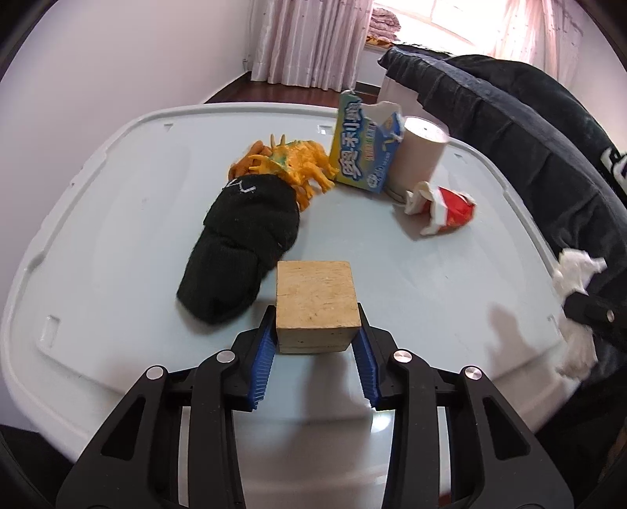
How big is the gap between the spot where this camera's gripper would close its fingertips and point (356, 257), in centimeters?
5.8

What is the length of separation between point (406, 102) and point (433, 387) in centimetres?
110.9

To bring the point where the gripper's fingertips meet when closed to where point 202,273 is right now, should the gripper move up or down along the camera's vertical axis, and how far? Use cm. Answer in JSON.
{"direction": "up", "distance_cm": 2.6}

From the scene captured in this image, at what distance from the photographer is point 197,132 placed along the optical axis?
0.827 feet

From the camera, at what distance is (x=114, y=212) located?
15.9 cm

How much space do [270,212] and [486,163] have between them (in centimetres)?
41.9

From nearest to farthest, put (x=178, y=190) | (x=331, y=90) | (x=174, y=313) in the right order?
(x=174, y=313), (x=178, y=190), (x=331, y=90)

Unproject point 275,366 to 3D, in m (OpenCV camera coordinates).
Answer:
(-0.021, 0.059, 0.116)

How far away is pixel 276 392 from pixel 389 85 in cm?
139.2

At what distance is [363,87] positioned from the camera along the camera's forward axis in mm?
1594

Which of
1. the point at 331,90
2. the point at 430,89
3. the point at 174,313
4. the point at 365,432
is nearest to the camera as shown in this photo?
the point at 365,432

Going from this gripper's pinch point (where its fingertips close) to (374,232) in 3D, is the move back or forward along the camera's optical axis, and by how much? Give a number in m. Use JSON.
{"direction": "forward", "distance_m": 0.057}

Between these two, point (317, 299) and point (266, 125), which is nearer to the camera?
point (317, 299)

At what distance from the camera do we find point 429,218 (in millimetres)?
212

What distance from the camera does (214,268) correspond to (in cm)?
10.8

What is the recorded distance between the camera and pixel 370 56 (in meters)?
1.36

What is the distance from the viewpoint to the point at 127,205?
166 millimetres

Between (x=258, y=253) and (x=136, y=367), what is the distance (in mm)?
100

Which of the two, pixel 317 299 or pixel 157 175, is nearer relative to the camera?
pixel 317 299

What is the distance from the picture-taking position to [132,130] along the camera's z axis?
0.821 ft

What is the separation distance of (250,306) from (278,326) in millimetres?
50

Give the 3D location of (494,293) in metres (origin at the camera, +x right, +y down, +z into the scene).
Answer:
(0.157, 0.033, 0.167)

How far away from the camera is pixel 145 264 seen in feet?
0.45

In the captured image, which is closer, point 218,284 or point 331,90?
point 218,284

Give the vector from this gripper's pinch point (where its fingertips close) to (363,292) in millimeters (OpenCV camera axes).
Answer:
(31, -11, 21)

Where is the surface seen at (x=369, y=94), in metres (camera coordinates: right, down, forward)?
(0.441, -1.321, 1.627)
